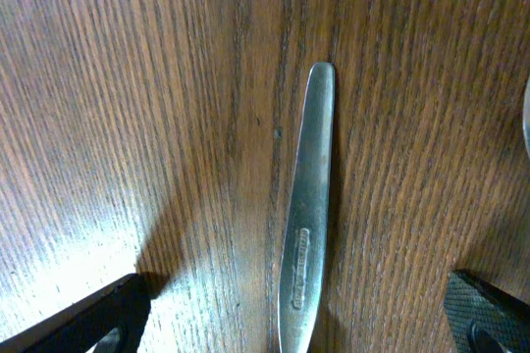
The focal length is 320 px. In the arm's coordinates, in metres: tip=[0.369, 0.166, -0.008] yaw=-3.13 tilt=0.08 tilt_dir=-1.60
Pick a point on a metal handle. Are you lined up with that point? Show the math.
Metal handle: pixel (306, 216)
Where the gripper would land: (295, 289)
Offset right in the picture ~ 0.002 m
Offset up in the picture ~ 0.027 m
Picture right, in the arm's axes = (cos(yaw), sin(yaw)) = (cos(-3.13), sin(-3.13)) = (-1.000, -0.012)
Picture up, in the arm's axes = (-sin(yaw), cos(yaw)) = (0.012, -1.000)
Move = offset right * picture right + offset up * picture up = 0.002 * (-1.000, -0.012) + 0.027 * (0.012, -1.000) = (-0.002, -0.027) m
Goal = tip + move = (0.369, 0.166) + (-0.002, -0.027) = (0.367, 0.139) m
Length of the move = sqrt((-0.002)**2 + (-0.027)**2) = 0.027 m
Lined up (within 0.02 m)? 0.027 >= 0.02, so no
